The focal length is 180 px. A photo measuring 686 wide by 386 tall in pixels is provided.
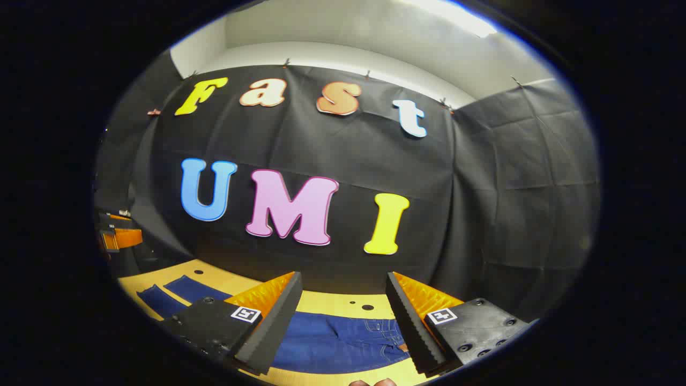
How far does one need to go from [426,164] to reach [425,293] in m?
0.738

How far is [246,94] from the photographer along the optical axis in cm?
59.3

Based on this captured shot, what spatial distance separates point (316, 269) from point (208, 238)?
52.8 centimetres

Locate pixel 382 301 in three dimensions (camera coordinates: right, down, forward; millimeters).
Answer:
(180, 549, 644)

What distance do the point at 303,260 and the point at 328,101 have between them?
809 millimetres

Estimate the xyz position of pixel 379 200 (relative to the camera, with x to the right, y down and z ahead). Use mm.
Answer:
(141, 16, 676)

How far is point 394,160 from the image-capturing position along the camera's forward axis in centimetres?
68.6

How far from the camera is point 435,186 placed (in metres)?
0.708

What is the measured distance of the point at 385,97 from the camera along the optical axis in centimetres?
70.5

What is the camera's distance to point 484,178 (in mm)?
576

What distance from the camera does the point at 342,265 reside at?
67.6 cm

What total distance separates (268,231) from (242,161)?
1.167ft

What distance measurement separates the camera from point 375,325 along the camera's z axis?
17.79 inches

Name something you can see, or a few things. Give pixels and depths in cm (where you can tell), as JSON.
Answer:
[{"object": "jeans", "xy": [343, 337]}, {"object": "tabletop", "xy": [321, 303], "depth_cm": 59.3}, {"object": "cuffs", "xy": [181, 283]}]

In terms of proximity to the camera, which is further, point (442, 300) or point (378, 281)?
point (378, 281)

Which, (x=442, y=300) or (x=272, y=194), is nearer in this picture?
(x=442, y=300)

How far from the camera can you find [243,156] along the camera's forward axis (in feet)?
2.048
